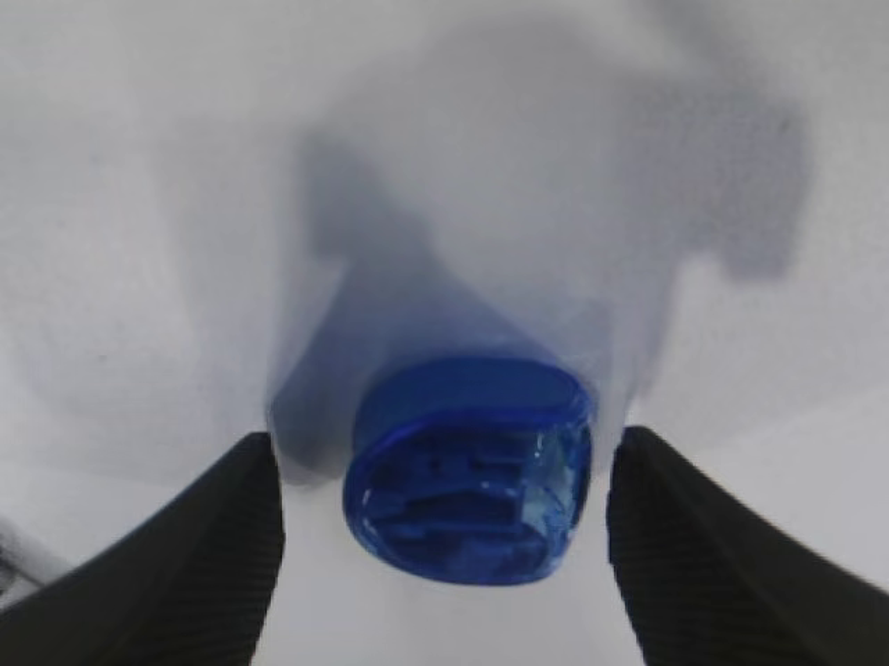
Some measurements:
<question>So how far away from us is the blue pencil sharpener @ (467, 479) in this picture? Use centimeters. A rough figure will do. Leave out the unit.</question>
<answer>11</answer>
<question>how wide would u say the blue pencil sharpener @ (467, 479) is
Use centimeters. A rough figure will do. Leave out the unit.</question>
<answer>4</answer>
